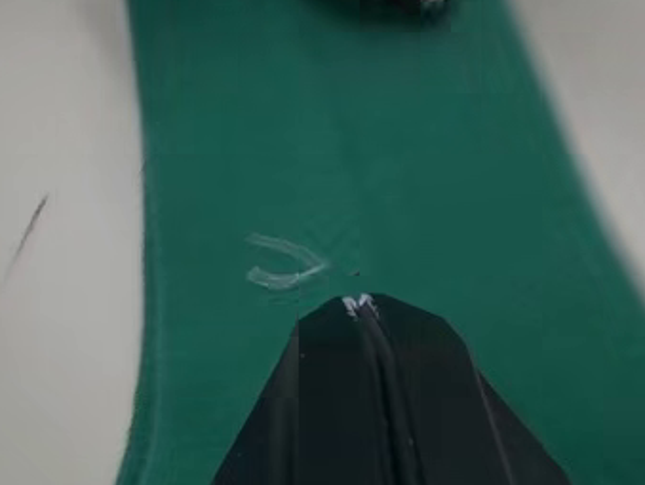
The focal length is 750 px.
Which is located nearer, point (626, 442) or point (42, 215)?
point (626, 442)

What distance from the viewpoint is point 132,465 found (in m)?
0.111

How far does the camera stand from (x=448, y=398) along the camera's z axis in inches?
2.75

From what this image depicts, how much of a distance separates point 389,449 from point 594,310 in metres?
0.061

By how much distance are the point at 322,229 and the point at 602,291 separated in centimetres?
4.6

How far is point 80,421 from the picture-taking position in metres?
0.119

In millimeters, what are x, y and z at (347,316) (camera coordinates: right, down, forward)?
(3, 9, 86)

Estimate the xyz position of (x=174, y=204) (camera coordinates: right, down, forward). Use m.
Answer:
(-0.027, -0.007, 0.136)

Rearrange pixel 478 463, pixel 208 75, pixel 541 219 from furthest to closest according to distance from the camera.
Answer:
pixel 208 75 > pixel 541 219 > pixel 478 463

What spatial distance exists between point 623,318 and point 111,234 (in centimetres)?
9.1

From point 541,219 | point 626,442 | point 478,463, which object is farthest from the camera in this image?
point 541,219

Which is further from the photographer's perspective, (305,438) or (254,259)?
(254,259)

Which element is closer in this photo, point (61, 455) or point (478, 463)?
point (478, 463)

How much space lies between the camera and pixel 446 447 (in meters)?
0.064

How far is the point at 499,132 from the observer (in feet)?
0.444

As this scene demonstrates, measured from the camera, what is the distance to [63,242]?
0.465ft

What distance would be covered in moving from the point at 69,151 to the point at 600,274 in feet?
0.349

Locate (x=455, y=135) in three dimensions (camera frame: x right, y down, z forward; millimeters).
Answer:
(24, -19, 135)

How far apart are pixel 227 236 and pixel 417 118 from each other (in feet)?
0.137

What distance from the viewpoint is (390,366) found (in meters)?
0.074

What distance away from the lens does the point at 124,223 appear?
0.142 metres

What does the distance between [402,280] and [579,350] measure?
2.9 cm

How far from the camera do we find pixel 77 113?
16.1 centimetres
